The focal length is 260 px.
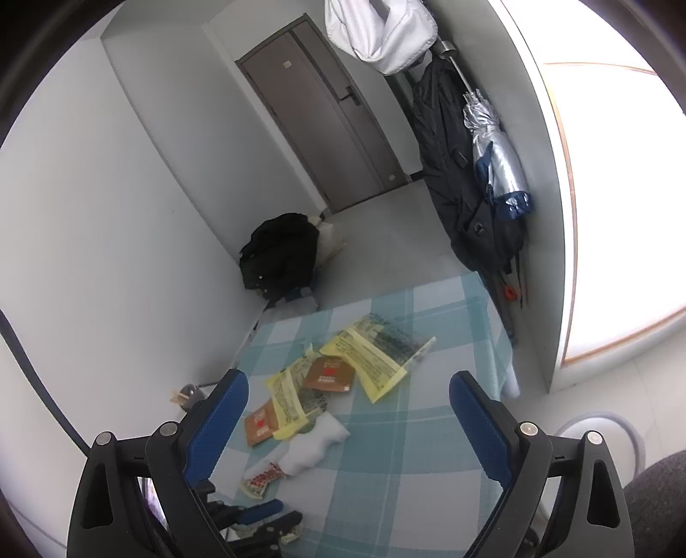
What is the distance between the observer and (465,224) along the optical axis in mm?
434

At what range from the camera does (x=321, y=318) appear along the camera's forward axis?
441mm

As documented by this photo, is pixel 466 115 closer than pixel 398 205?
Yes

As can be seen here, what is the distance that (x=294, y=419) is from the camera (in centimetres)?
27.8

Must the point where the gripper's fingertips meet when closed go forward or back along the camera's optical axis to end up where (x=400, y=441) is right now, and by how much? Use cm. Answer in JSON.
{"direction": "forward", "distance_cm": 9.3}

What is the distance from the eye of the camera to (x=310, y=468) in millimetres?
241

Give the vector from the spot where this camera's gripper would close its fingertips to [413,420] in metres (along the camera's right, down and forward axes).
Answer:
(0.061, 0.081, 0.102)

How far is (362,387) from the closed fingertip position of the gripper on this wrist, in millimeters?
180

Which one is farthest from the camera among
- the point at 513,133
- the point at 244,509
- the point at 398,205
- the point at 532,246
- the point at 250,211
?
the point at 398,205

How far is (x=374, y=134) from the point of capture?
6.358 feet

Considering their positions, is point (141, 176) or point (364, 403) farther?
point (141, 176)

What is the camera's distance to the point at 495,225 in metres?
0.41

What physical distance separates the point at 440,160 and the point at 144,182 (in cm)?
124.0

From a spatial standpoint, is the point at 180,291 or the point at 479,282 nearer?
the point at 479,282

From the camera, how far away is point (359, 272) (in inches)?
53.82

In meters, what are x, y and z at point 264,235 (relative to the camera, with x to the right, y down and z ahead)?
(-0.411, -0.305, 1.210)

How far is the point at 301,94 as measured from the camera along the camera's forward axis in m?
1.77

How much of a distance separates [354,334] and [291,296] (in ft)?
3.57

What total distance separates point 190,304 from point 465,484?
3.850 ft

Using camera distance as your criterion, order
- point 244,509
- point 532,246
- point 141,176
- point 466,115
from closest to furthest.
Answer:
point 244,509 < point 466,115 < point 532,246 < point 141,176

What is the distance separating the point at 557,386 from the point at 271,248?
1.22m

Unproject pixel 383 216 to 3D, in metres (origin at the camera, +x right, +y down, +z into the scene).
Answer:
(0.247, -0.587, 1.816)

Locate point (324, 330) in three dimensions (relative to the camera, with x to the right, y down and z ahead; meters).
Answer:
(-0.039, 0.050, 0.413)

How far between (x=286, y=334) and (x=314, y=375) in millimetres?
156

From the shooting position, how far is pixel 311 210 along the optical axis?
232.0cm

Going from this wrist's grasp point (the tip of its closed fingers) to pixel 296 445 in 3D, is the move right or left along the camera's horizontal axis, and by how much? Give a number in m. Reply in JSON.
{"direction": "left", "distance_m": 0.058}

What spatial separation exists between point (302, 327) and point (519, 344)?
0.59m
